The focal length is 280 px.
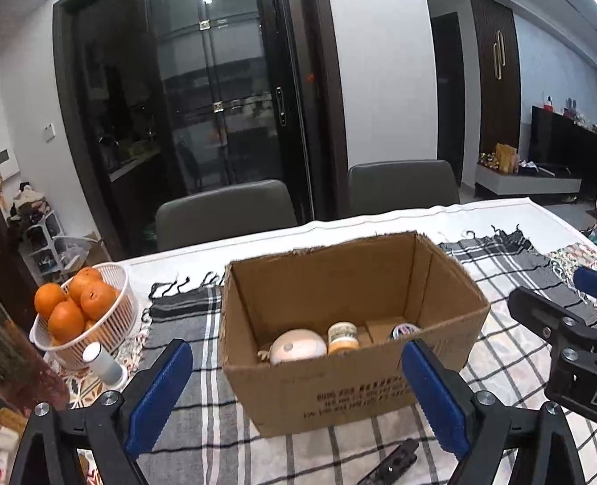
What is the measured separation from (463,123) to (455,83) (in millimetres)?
484

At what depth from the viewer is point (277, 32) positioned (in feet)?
3.79

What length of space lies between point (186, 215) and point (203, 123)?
3.029 feet

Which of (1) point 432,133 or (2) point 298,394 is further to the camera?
(1) point 432,133

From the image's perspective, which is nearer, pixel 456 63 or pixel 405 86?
pixel 405 86

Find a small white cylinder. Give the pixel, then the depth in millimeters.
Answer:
(99, 360), 289 millimeters

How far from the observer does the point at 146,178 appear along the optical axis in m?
2.10

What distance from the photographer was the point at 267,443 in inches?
9.65

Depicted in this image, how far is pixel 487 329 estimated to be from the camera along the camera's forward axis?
333 millimetres

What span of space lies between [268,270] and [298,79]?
1.37 m

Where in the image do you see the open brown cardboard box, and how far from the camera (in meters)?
[345, 364], 0.185 meters

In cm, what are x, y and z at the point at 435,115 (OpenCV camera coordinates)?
(80.7, -77.4, 136.2)

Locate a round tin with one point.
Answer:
(405, 330)

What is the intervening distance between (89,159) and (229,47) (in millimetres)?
1038

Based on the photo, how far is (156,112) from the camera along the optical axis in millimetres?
1245

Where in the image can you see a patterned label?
[343,336]

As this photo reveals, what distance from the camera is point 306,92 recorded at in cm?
138.1

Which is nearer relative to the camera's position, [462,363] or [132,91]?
[462,363]

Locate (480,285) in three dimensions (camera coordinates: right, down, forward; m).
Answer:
(0.335, 0.072, 0.418)

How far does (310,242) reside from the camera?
2.017 feet

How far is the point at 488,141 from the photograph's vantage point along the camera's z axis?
2.21 meters
